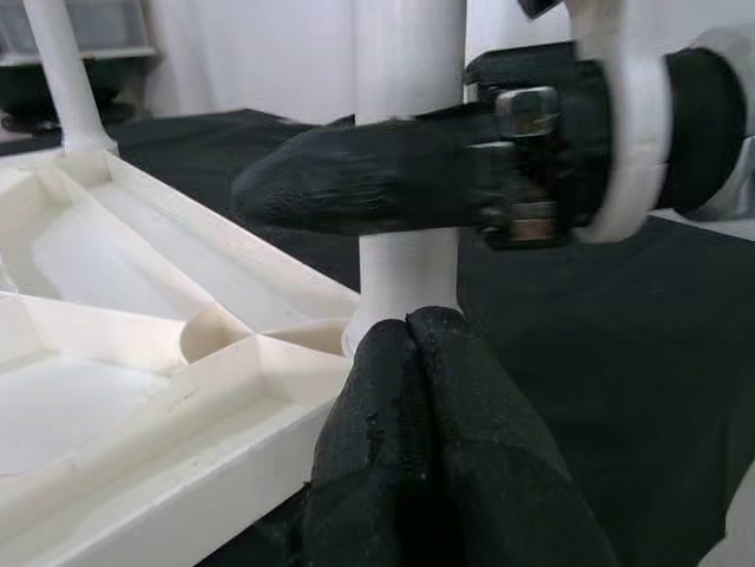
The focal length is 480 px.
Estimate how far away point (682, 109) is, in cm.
13.0
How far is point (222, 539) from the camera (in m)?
0.167
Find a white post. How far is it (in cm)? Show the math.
Pixel: (83, 129)
Edge pixels: (48, 83), (84, 70)
Size in pixels = √((84 - 48)² + (83 - 70)²) = 38 px
Actual size ≈ 4.1 cm
Distance = focal length × actual size / size in pixels = 480 × 4.1 / 38 = 51.8 cm
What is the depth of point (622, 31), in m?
0.125
